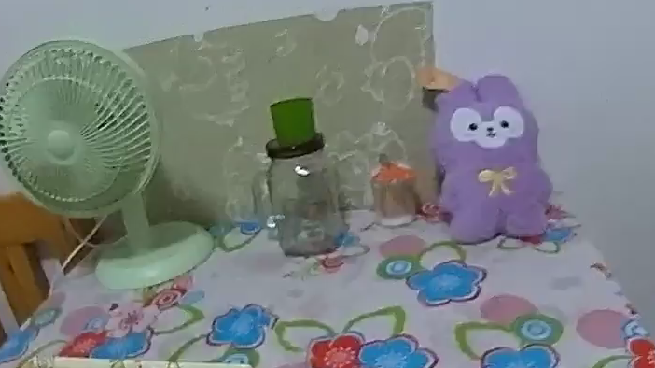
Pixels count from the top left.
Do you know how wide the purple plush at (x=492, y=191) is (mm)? 124 mm
